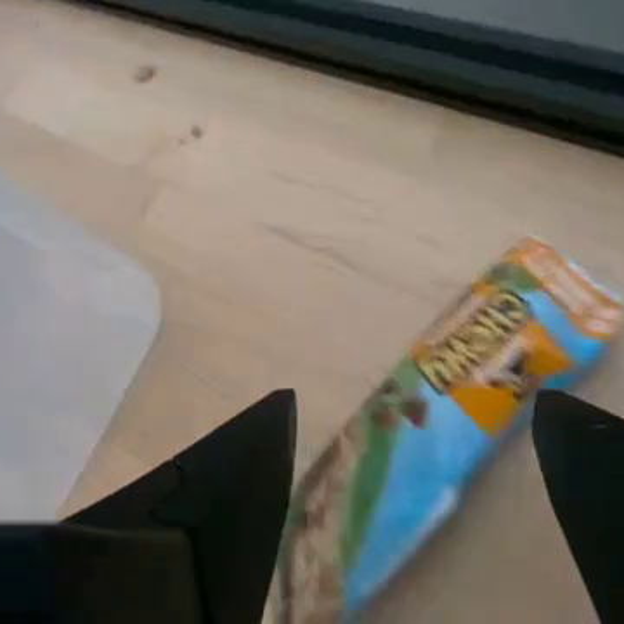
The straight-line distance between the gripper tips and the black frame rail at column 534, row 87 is 109 millimeters.
